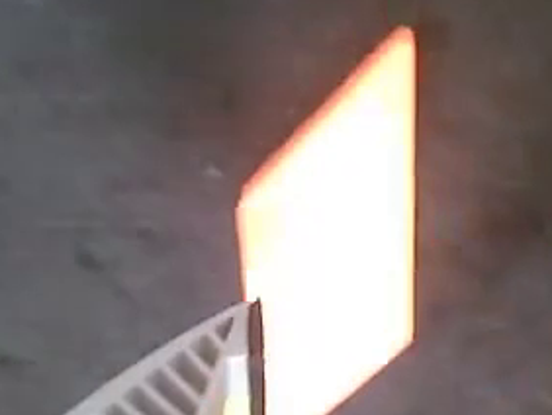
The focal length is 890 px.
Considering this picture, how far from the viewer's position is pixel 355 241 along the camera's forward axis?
5.31 inches

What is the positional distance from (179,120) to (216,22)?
1.7 centimetres

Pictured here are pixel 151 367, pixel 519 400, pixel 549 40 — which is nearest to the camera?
pixel 151 367

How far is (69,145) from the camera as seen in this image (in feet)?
0.46

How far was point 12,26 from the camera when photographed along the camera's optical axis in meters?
0.13

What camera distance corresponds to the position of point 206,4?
0.425ft

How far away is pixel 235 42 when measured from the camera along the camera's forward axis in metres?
0.13

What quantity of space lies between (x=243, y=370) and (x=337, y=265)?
0.098ft

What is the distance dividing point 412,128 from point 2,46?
0.205ft

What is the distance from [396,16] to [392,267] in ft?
0.12

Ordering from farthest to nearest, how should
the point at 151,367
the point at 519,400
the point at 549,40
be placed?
the point at 519,400, the point at 549,40, the point at 151,367

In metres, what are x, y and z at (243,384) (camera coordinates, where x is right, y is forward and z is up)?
(-0.004, 0.113, -0.022)

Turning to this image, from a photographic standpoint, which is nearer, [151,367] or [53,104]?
[151,367]

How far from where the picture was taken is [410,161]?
0.452 feet

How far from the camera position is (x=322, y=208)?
0.13 meters

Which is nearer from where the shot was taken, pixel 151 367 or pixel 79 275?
pixel 151 367

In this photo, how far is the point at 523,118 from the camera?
0.14 m

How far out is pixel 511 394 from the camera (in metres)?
0.15

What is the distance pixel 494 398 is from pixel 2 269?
8.5 centimetres

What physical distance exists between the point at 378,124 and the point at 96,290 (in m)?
0.06

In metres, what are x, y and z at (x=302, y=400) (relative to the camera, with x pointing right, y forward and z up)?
(0.004, 0.147, -0.032)

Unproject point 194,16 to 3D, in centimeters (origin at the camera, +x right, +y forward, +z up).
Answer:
(-1.2, 13.0, 2.8)
